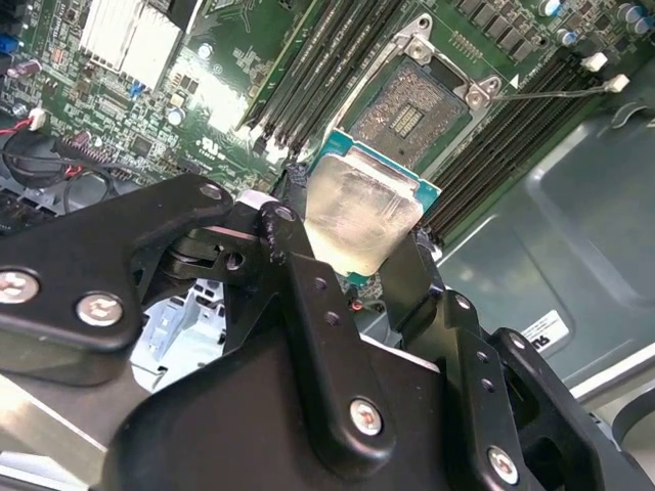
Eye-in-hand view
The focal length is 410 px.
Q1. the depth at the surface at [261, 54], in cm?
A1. 23.4

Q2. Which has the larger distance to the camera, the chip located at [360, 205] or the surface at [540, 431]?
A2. chip located at [360, 205]

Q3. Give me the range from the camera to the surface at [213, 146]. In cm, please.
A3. 26.7

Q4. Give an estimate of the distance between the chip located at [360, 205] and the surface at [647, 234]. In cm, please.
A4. 14.7

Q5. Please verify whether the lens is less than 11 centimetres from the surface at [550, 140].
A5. No

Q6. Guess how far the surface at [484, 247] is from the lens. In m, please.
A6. 0.277

